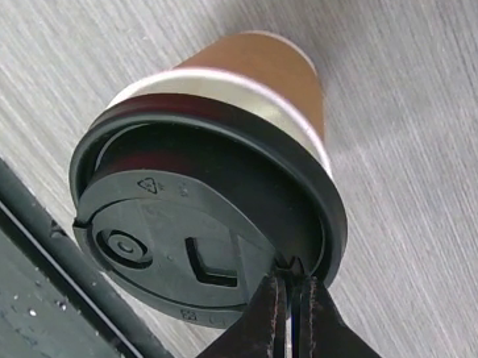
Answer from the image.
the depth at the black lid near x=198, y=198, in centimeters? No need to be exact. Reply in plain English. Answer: From the lens, the black lid near x=198, y=198 is about 14cm away.
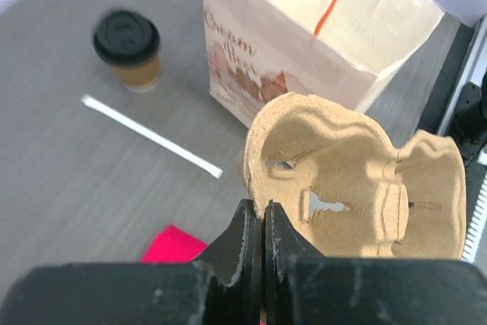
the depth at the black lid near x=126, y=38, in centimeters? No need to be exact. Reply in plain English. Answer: From the lens, the black lid near x=126, y=38 is about 44cm away.
